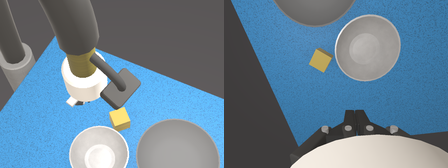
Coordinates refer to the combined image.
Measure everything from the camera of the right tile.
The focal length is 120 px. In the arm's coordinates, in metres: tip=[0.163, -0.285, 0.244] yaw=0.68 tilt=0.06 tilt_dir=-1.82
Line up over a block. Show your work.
Block: at (321, 59)
Going straight down, the gripper lands at: (350, 66)
Offset right in the image ≈ -0.064 m
Offset up in the image ≈ 0.022 m
Image right, in the arm's axes = (cos(yaw), sin(yaw)) = (cos(0.68), sin(0.68)) = (0.778, 0.629)
Image up, in the arm's axes = (-sin(yaw), cos(yaw)) = (-0.629, 0.778)
Move = offset right × image right + offset up × image up = -0.064 × (0.778, 0.629) + 0.022 × (-0.629, 0.778) = (-0.064, -0.023) m
Goal = tip + move = (0.163, -0.285) + (-0.064, -0.023) = (0.099, -0.308) m
Distance to move = √((-0.064)² + (-0.023)²) = 0.068 m
Already lined up (within 0.02 m)? 0.068 ≥ 0.02, so no
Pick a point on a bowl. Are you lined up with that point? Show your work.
Bowl: at (367, 47)
Going straight down, the gripper lands at: (350, 66)
Offset right in the image ≈ 0.039 m
Offset up in the image ≈ 0.040 m
Image right, in the arm's axes = (cos(yaw), sin(yaw)) = (cos(0.68), sin(0.68)) = (0.778, 0.629)
Image up, in the arm's axes = (-sin(yaw), cos(yaw)) = (-0.629, 0.778)
Move = offset right × image right + offset up × image up = 0.039 × (0.778, 0.629) + 0.040 × (-0.629, 0.778) = (0.005, 0.056) m
Goal = tip + move = (0.163, -0.285) + (0.005, 0.056) = (0.168, -0.229) m
Distance to move = √(0.005² + 0.056²) = 0.056 m
Lined up (within 0.02 m)? 0.056 ≥ 0.02, so no
